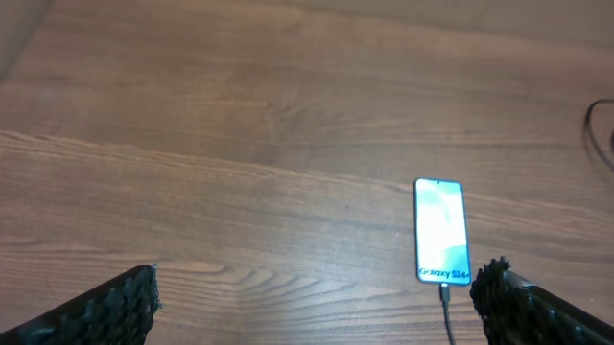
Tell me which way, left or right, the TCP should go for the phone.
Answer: right
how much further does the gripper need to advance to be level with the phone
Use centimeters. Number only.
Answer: 30.5
